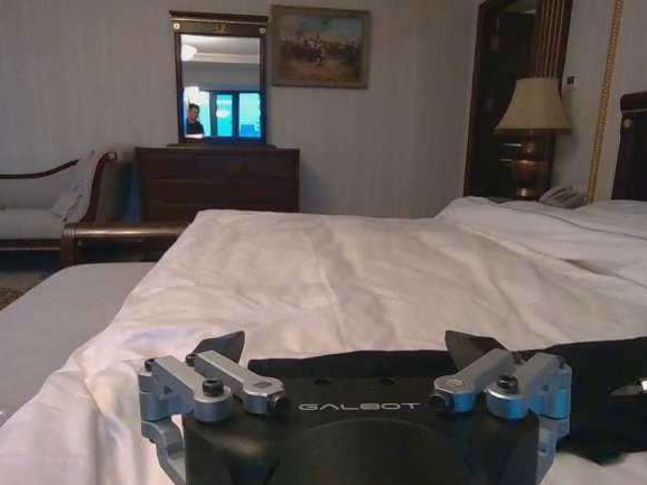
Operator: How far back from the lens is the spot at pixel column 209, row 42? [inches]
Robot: 134.1 in
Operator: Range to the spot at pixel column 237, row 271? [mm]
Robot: 1013 mm
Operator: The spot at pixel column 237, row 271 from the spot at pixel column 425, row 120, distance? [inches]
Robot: 128.3 in
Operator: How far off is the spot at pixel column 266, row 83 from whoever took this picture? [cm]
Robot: 355.9 cm
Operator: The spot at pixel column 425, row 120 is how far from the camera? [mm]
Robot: 3864 mm
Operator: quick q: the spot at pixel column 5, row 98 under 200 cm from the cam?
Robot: No
